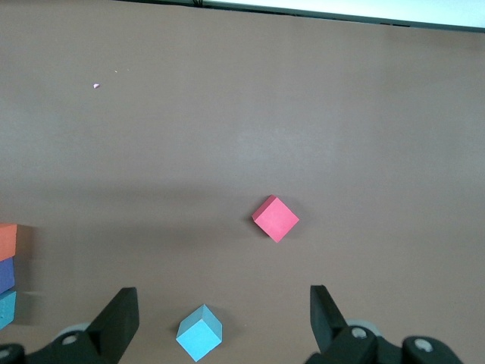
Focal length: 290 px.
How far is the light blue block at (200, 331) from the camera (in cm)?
52.1
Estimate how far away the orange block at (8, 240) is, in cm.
55.4
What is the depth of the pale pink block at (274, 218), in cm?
51.2
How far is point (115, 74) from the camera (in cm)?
55.4
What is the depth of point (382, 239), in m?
0.601
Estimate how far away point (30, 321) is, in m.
0.568
